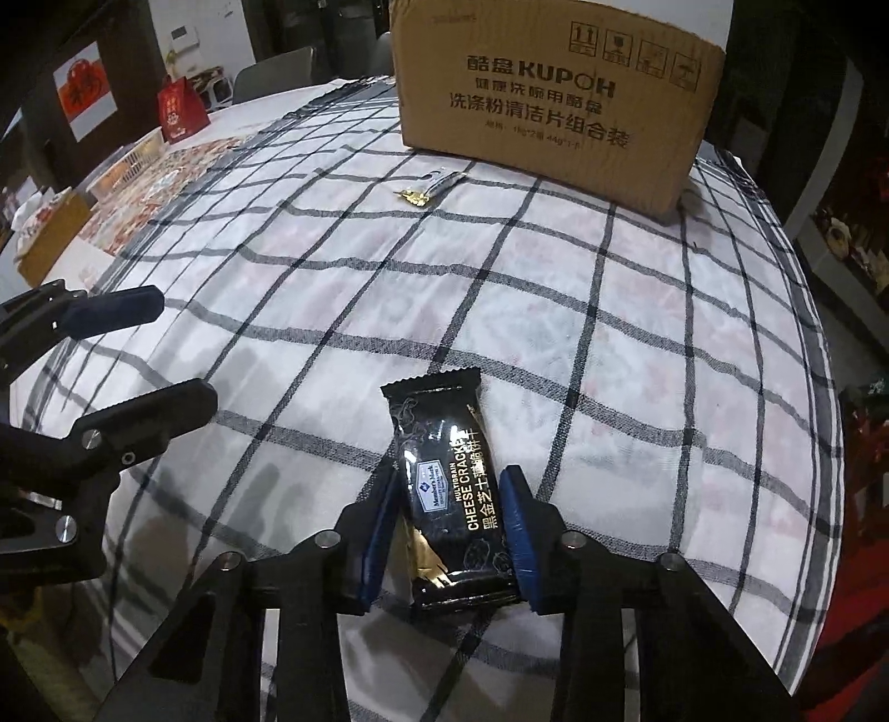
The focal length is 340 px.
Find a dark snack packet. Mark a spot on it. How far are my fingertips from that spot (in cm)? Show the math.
Where the fingertips would meet: at (452, 477), depth ~ 12.9 cm
Dark snack packet: at (461, 562), depth ~ 10.4 cm
Ahead = object depth - fingertip depth = 10.4 - 12.9 = -2.5 cm
Right of the fingertips ~ 0.3 cm
Down from the fingertips ~ 2.4 cm
Distance = sqrt(ahead**2 + right**2 + down**2) = sqrt((-2.5)**2 + 0.3**2 + 2.4**2) = 3.5 cm
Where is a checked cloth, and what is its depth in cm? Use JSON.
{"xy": [659, 389], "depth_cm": 14.2}
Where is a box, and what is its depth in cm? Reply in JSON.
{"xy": [489, 89], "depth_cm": 17.6}
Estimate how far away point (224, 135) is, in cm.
41.1
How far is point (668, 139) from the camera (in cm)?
14.4
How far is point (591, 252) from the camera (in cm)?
18.6
